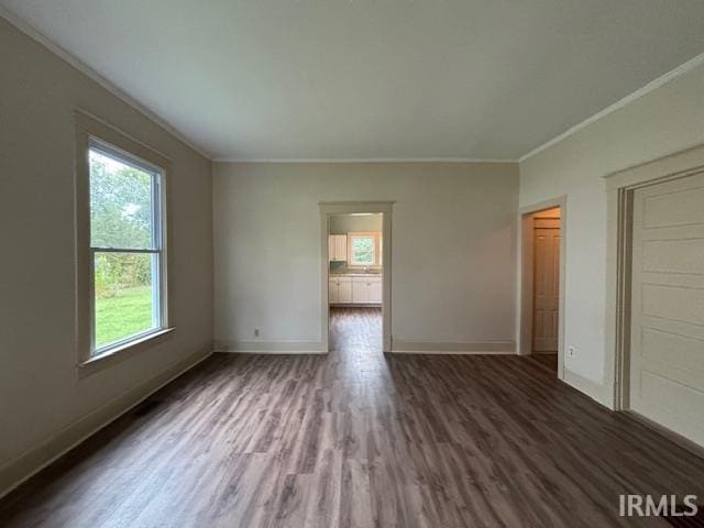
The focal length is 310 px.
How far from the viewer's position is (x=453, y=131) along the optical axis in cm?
345

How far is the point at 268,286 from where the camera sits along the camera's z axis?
14.9 ft

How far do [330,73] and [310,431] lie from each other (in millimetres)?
2773

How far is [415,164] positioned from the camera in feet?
14.8

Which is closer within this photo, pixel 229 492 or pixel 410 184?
pixel 229 492

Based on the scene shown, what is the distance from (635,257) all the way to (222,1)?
11.9 ft

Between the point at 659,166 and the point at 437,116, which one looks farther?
the point at 437,116

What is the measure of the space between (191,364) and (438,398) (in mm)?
3018

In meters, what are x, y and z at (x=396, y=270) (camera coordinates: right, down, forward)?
(0.65, 0.09, 4.53)

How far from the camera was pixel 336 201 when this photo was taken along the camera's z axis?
177 inches

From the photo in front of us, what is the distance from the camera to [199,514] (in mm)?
1648

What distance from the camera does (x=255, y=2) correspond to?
1.69 meters

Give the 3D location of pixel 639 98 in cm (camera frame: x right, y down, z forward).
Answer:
(238, -137, 256)

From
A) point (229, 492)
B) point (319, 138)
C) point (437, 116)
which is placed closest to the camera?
point (229, 492)

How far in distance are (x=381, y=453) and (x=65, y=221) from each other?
108 inches

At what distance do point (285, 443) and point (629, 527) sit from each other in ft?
6.70

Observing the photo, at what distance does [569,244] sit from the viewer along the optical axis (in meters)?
3.42

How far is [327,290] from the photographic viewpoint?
177 inches

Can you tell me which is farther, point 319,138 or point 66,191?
point 319,138

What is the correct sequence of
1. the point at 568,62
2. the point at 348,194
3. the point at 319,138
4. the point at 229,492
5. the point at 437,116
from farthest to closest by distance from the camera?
the point at 348,194 > the point at 319,138 > the point at 437,116 > the point at 568,62 > the point at 229,492

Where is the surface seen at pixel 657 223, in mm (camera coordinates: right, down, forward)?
(2510, -330, 2543)

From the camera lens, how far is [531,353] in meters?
4.47

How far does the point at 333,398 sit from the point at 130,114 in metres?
3.26
